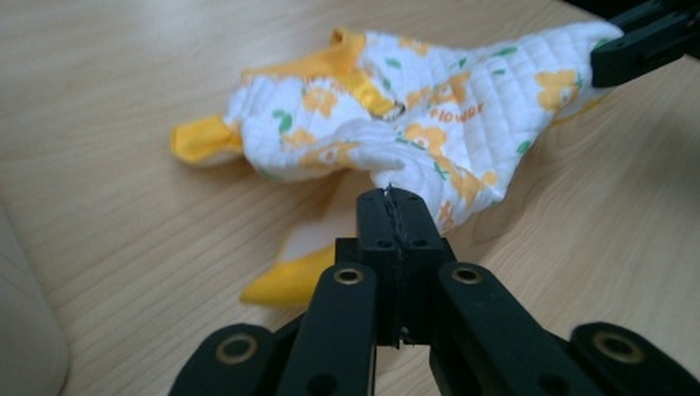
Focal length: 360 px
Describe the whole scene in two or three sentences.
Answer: A crumpled white quilted cloth item with yellow-orange flowers, green leaves and yellow trim lies on a light wood-grain surface. A black gripper with its jaws closed reaches in from the bottom, and another black gripper at the upper right is at one end of the cloth. Part of a pale, rounded object shows at the left edge.
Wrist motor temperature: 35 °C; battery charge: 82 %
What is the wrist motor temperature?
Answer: The wrist motor temperature is 35 °C.
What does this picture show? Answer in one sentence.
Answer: It shows a black robot gripper in front of a crumpled, flower-patterned cloth item on a wood-grain surface, with a second black gripper at the cloth's far right end.
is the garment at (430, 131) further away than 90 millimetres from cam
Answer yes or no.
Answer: yes
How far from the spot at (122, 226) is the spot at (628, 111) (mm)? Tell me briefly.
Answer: Somewhere around 396 millimetres.
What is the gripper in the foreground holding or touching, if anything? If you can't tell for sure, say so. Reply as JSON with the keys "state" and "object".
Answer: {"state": "closed and at or very near the object, contact unclear", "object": "white quilted cloth item with yellow flowers"}
